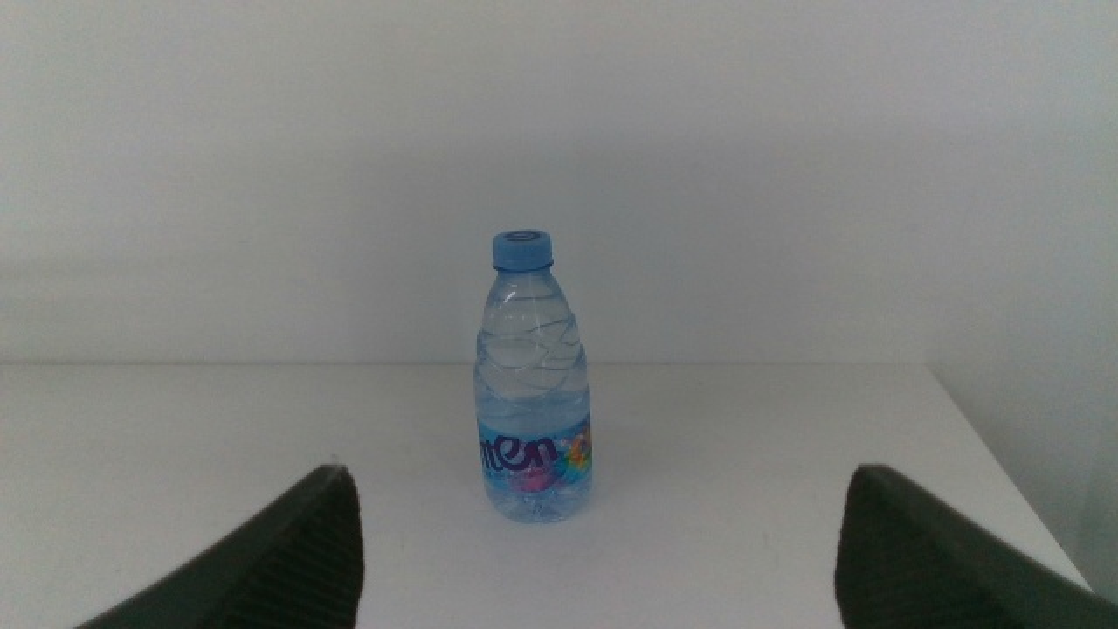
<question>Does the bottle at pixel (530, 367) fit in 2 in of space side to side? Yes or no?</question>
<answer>no</answer>
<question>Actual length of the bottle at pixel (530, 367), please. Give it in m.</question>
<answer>0.166 m</answer>
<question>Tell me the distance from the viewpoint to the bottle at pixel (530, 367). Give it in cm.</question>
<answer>42.3 cm</answer>
